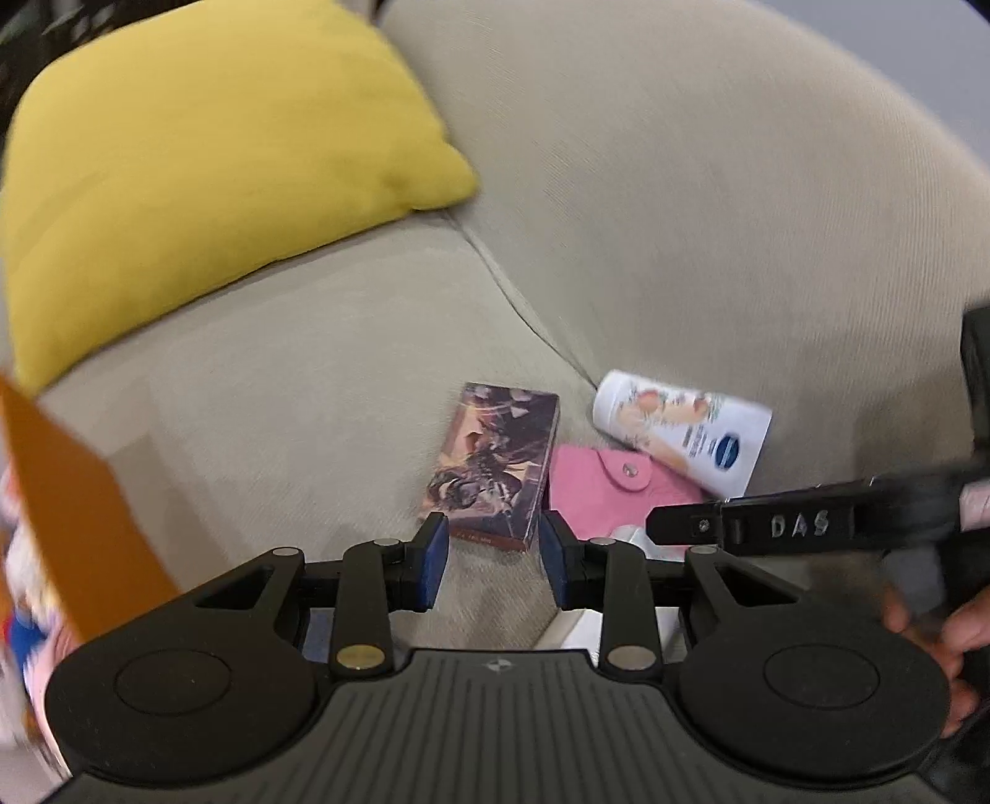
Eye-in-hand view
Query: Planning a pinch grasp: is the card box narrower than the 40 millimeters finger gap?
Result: no
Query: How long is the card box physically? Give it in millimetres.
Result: 87
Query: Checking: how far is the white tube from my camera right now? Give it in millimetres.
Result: 246
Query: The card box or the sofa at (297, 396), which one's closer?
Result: card box
